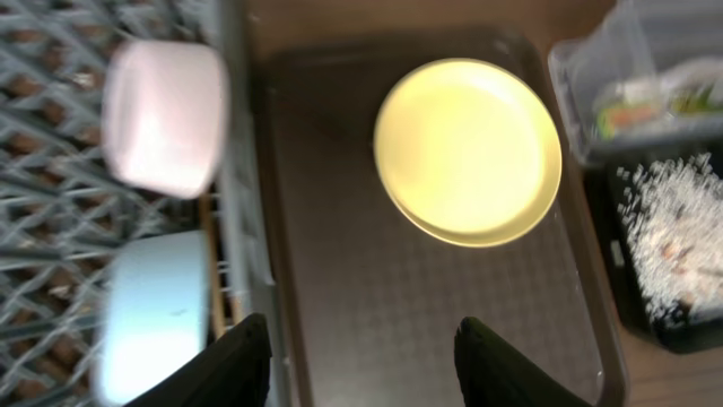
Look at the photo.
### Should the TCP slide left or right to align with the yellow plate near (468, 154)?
Right

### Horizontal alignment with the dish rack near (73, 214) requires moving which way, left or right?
Left

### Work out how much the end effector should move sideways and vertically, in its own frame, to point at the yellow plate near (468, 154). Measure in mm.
Right by 104 millimeters, down by 45 millimeters

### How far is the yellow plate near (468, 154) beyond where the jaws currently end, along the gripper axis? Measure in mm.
Around 280 millimeters

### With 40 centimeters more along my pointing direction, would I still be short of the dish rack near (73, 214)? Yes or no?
No

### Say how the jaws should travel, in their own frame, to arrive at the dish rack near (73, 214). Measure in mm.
Left by 246 millimeters, down by 71 millimeters, forward by 201 millimeters

